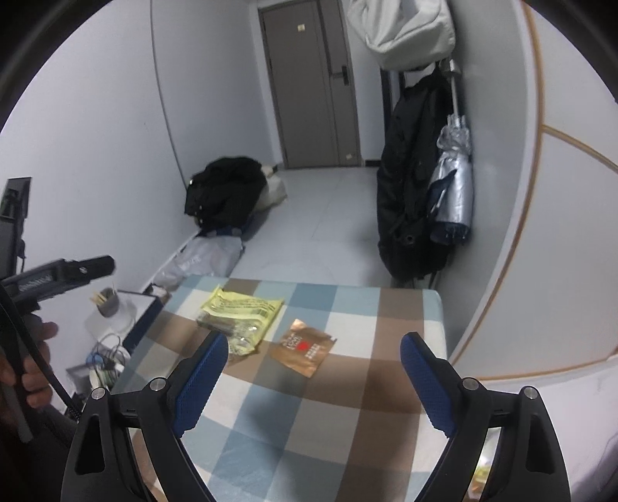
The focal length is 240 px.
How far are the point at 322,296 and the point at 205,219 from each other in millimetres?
980

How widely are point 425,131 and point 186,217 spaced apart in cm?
134.1

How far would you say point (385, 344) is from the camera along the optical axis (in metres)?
0.265

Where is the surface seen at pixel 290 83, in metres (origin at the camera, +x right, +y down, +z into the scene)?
(-0.250, -1.832, 1.846)

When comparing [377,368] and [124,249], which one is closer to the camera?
[377,368]

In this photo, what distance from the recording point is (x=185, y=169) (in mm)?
1186

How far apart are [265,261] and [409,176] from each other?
0.884 meters

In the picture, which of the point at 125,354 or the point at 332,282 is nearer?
the point at 125,354

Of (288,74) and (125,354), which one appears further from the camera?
(288,74)

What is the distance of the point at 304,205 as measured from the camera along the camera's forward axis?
1.628m

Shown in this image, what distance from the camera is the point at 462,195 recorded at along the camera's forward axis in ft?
1.028

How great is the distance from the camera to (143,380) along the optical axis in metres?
0.247

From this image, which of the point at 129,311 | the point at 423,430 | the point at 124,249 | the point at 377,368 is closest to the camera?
the point at 423,430

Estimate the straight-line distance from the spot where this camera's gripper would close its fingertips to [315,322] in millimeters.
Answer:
181

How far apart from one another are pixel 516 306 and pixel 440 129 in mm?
323

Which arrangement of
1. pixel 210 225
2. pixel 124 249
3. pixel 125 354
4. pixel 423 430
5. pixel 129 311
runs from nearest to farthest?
pixel 423 430
pixel 125 354
pixel 129 311
pixel 124 249
pixel 210 225

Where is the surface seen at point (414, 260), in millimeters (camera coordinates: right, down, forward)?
(202, -15, 457)

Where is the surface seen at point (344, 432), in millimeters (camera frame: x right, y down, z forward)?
(29, 162, 193)

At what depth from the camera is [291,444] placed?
0.189 metres

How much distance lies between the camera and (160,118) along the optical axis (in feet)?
2.953

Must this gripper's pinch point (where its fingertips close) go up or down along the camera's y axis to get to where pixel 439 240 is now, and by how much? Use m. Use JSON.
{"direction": "up", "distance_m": 0.084}

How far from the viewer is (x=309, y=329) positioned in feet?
0.974

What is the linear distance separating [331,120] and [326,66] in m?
0.589

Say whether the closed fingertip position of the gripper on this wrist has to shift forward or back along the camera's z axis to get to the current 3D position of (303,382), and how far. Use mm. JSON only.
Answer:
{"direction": "forward", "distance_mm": 115}

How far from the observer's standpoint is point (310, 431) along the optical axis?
7.80 inches

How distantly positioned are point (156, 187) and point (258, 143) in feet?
4.290

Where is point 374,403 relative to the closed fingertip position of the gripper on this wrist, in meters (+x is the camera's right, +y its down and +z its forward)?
(0.060, 0.103, 0.082)
